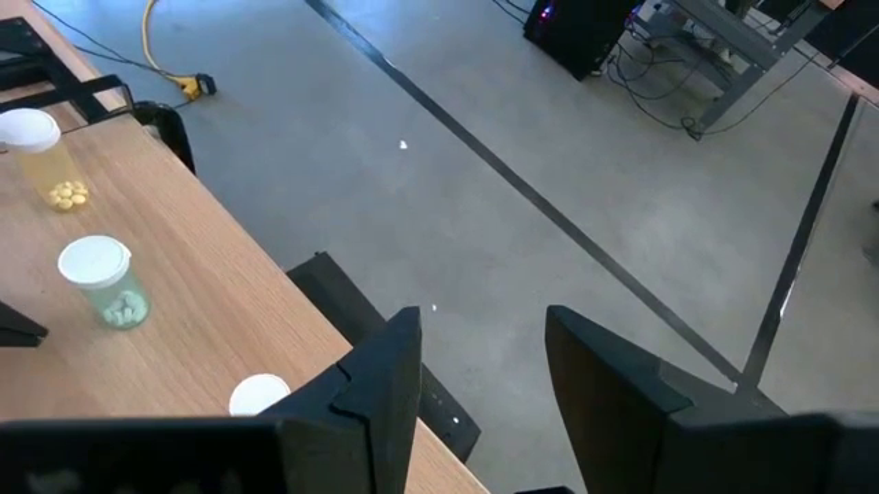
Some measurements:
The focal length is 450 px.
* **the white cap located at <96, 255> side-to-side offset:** Left 17.8cm
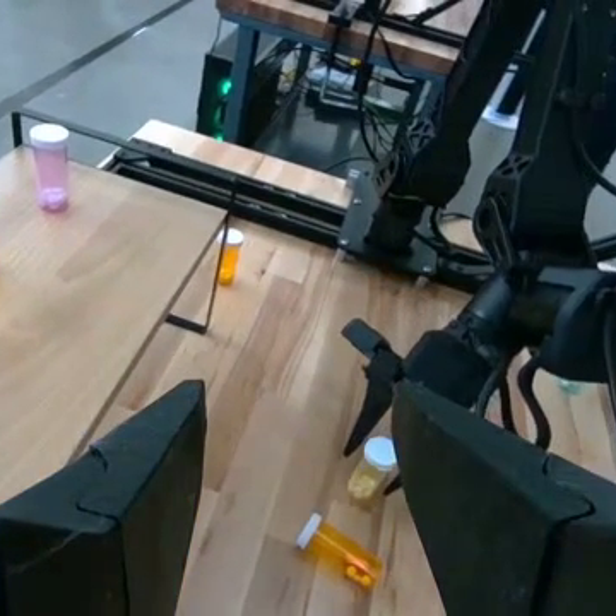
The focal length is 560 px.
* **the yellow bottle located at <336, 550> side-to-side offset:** Right 4.8cm
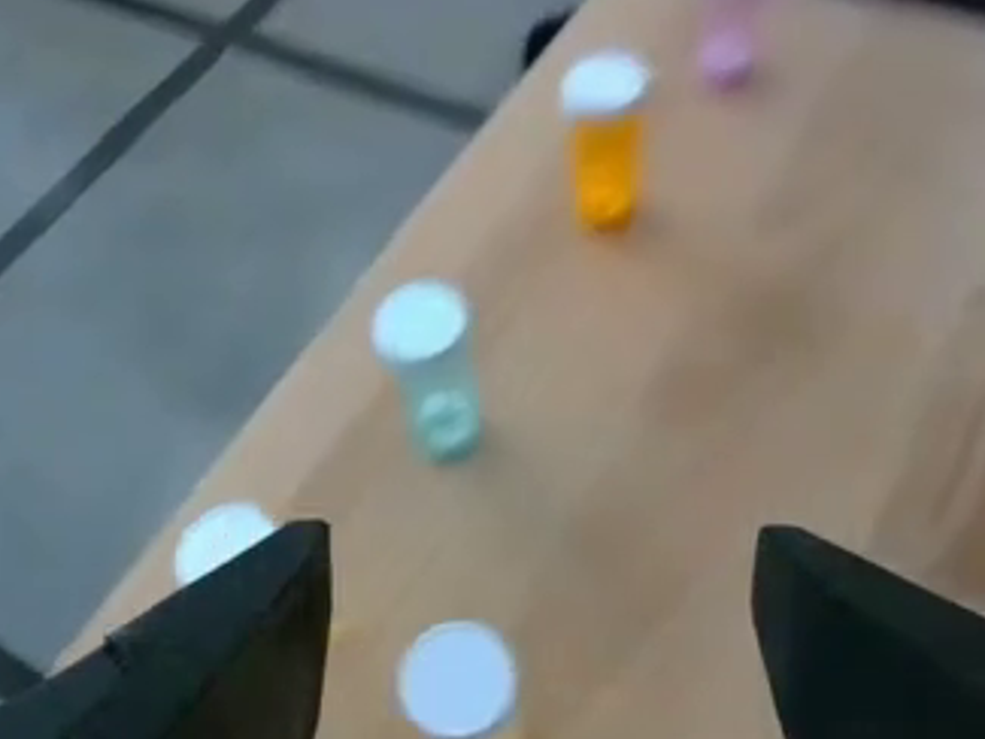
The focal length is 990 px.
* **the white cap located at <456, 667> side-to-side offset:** Left 1.4cm
